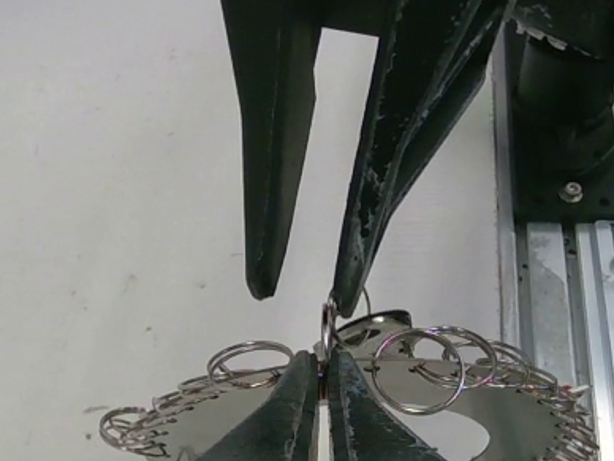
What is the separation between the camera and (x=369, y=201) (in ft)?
0.415

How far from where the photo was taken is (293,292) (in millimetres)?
388

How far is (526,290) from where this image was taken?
0.375 m

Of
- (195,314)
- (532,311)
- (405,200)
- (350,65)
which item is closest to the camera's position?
(532,311)

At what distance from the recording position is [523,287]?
1.235ft

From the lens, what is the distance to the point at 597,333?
35.0cm

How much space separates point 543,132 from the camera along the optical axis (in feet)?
1.393

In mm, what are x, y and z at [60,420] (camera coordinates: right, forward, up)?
(-145, 359, -112)

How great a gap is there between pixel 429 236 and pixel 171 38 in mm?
296

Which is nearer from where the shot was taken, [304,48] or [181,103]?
[304,48]

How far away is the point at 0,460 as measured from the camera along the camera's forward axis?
13.77 inches

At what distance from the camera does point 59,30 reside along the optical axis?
577mm

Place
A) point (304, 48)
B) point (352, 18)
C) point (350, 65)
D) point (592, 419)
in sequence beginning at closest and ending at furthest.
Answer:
point (304, 48) < point (352, 18) < point (592, 419) < point (350, 65)

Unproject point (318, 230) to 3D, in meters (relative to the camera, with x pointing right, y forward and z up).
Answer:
(0.008, 0.413, -0.001)

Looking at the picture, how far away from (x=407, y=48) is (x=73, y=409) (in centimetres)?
32.3

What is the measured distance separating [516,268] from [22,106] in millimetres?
409

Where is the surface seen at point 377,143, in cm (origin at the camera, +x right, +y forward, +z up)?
(1.4, 12.2, 1.7)

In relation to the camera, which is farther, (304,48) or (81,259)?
(81,259)

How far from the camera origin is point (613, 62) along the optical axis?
0.371 metres

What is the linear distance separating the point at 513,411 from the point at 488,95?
0.343 meters

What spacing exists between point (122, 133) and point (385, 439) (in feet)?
1.452

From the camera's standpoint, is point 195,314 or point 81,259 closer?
point 195,314

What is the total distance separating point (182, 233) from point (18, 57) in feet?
0.866
